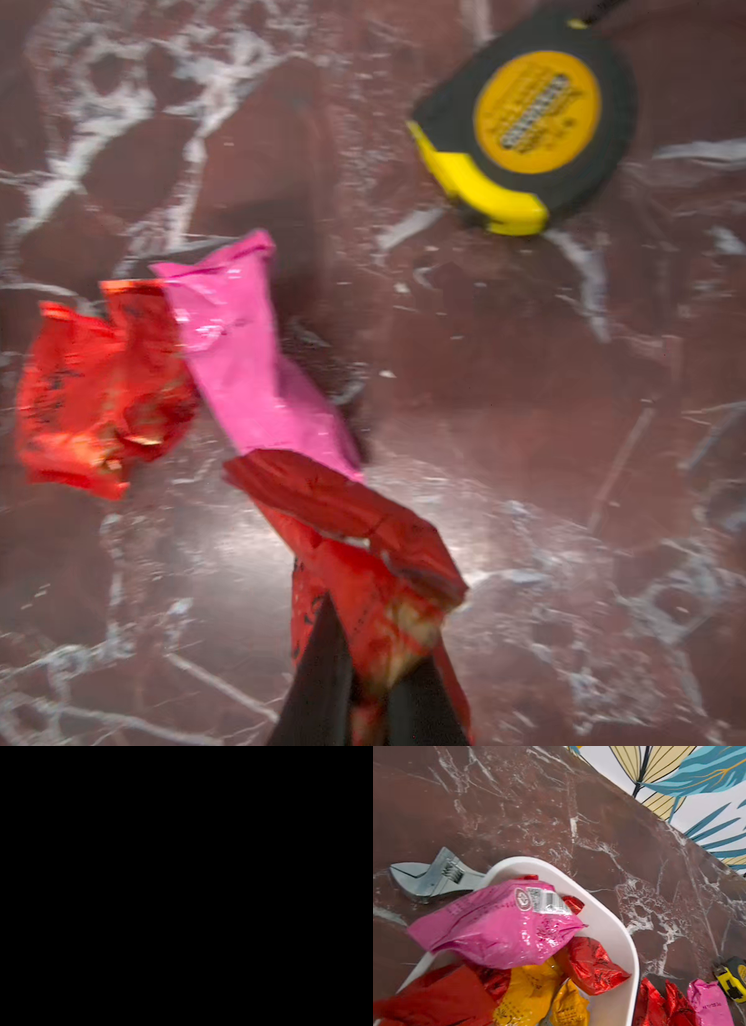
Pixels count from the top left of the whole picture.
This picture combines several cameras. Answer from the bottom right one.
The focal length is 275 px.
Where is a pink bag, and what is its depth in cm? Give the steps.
Pixel: (496, 932)
Edges: (481, 888), (512, 968)
Size in pixels = √((512 - 481)² + (968 - 888)²) = 86 px
Actual size ≈ 5.3 cm
Depth = focal length × actual size / size in pixels = 275 × 5.3 / 86 = 16.9 cm
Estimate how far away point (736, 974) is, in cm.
45.5
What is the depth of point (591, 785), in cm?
47.4
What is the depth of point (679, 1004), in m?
0.35
